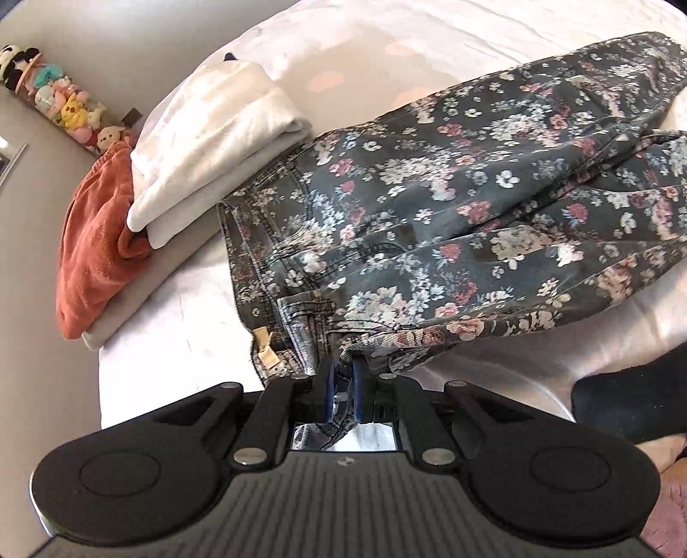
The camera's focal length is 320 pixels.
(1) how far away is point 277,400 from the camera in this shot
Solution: 8.7 cm
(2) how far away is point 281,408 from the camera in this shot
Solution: 8.2 cm
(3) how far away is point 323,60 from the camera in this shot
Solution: 47.6 cm
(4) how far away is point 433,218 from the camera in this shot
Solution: 26.6 cm
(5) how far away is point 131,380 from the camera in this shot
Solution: 38.2 cm
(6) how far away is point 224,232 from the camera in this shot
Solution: 36.1 cm
